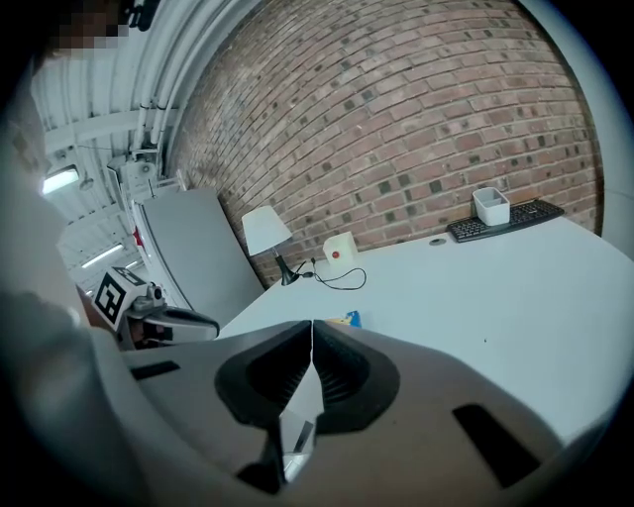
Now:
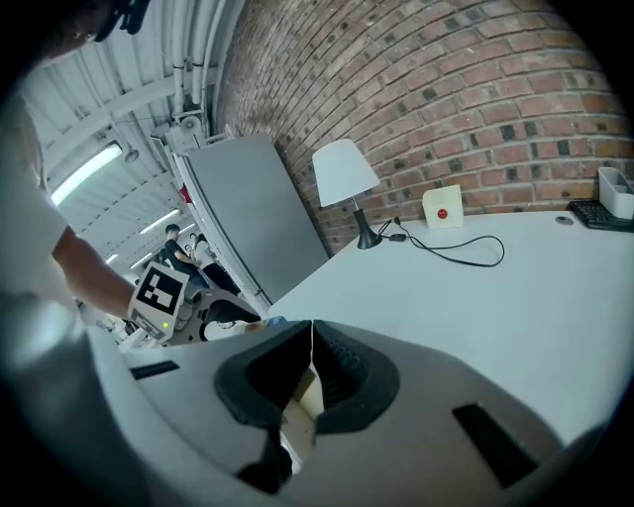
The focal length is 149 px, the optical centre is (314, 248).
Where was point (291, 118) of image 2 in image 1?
[232, 176]
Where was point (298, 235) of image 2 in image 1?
[238, 276]
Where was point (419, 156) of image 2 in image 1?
[321, 213]
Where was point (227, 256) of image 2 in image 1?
[173, 296]
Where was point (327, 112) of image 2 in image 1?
[258, 177]
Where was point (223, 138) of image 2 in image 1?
[174, 182]
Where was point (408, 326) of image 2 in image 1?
hidden
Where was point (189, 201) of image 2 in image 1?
[140, 244]
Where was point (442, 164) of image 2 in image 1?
[337, 218]
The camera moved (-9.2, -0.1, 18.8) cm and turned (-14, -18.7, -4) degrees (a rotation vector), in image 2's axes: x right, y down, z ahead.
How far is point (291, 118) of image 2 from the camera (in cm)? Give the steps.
Match in image 1: (232, 176)
Lens distortion: too large to triangulate
Depth ≈ 67.5 cm
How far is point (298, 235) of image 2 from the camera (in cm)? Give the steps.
Match in image 1: (238, 276)
Lens distortion: small
With the camera's turn undone = (238, 276) rotated by (14, 18.7, 4) degrees = (293, 235)
Disparity in x = 293 − 298 = -5 px, too small to triangulate
Depth ≈ 92.0 cm
